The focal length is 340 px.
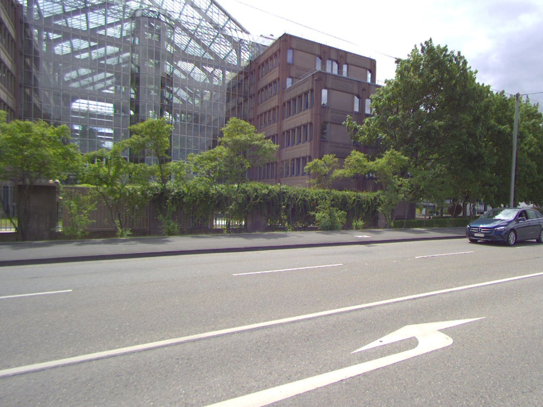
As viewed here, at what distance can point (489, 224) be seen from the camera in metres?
14.3

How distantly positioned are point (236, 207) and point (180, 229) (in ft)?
9.27

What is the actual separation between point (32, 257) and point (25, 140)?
17.6 ft

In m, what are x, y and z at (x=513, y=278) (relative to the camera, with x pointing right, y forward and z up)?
(5.06, 6.85, -1.50)

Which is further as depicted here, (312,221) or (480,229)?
(312,221)

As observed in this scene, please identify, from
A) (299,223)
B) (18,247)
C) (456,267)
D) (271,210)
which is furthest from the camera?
(299,223)

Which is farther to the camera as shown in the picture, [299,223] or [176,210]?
[299,223]

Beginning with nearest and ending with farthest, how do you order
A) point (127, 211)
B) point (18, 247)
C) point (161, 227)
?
1. point (18, 247)
2. point (161, 227)
3. point (127, 211)

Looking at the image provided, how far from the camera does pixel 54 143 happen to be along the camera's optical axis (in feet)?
39.5

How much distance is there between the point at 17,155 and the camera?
12.2m

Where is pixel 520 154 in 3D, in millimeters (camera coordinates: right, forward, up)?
(19593, 25873, 3692)

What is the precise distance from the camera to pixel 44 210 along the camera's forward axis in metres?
14.1

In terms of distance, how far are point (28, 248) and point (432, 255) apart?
1148cm

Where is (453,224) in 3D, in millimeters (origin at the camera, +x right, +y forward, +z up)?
(12217, 22255, -1336)

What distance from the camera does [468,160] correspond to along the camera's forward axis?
22.2 metres

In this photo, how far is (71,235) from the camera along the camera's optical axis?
13.0 m

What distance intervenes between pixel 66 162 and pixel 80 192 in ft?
11.5

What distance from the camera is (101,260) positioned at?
9.06 metres

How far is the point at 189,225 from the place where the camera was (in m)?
16.8

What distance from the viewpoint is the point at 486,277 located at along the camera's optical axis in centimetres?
695

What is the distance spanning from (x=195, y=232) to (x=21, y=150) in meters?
6.46

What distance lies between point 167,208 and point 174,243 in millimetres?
3451

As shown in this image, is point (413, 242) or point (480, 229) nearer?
point (413, 242)
